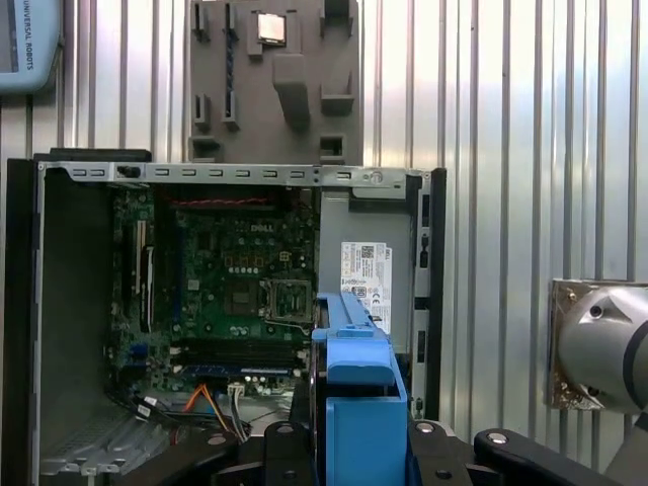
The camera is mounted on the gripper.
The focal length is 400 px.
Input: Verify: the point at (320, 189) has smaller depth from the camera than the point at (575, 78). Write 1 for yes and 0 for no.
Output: 1
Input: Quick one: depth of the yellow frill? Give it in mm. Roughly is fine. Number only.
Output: no yellow frill in this image
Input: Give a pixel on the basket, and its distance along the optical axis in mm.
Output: not in this picture
